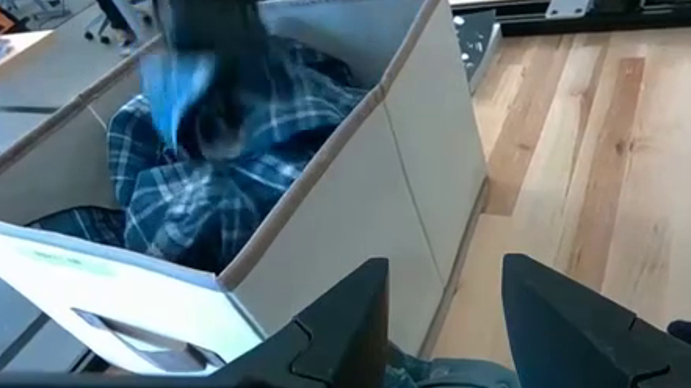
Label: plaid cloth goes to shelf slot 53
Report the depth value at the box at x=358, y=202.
About 11.7in.
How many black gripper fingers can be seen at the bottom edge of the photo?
There are two black gripper fingers.
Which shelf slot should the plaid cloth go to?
Shelf slot 53
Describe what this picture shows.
A light-coloured fabric bin holding blue plaid cloth sits beside a wooden floor, with a blurry dark object over the cloth and two black gripper fingers in the foreground.
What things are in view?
A fabric bin, plaid cloth, gripper fingers, wooden floor
